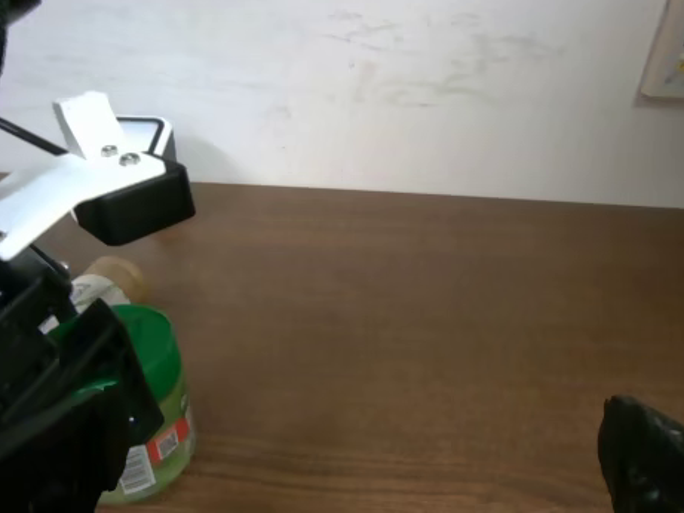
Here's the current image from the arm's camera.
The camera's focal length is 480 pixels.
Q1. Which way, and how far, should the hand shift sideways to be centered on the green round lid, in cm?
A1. left by 11.1

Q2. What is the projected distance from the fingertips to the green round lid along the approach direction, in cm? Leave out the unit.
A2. 14.2

